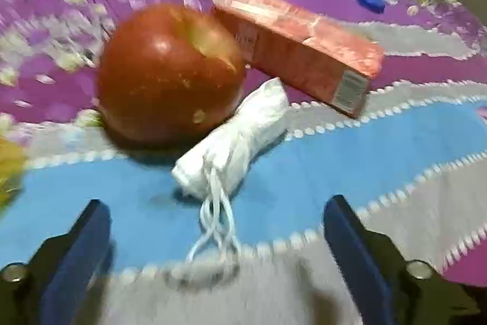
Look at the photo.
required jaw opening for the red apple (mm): 75
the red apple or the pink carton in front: red apple
